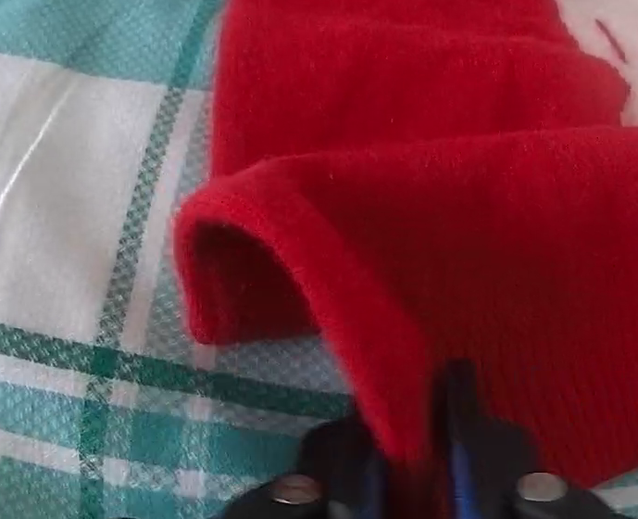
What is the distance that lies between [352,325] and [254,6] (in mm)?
110

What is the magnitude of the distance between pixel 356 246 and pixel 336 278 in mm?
18

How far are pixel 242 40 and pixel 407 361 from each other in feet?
0.323

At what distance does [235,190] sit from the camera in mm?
90

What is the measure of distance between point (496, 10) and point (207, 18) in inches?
3.74

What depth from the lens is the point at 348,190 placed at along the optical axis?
0.109 meters

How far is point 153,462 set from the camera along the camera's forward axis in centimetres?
10.8

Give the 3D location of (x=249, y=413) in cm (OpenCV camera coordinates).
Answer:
(-1.5, 3.2, 11.6)

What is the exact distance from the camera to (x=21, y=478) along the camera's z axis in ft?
0.335

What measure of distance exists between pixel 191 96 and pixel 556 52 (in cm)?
10.6

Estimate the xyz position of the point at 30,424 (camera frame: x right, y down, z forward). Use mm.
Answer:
(-62, 35, 107)

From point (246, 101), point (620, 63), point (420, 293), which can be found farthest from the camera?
point (620, 63)

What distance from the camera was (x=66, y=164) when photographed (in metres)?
0.134

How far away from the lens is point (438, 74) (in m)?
0.145

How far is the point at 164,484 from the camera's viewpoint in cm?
10.6

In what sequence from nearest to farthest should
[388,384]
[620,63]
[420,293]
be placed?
[388,384] < [420,293] < [620,63]

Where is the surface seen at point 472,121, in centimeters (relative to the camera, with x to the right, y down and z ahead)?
(4.0, -3.6, 14.3)

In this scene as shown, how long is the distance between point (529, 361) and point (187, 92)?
0.112 m

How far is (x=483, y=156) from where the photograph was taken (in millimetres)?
117

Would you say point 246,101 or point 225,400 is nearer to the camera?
point 225,400

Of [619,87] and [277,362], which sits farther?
[619,87]

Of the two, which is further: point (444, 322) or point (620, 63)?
point (620, 63)

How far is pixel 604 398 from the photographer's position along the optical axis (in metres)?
0.118
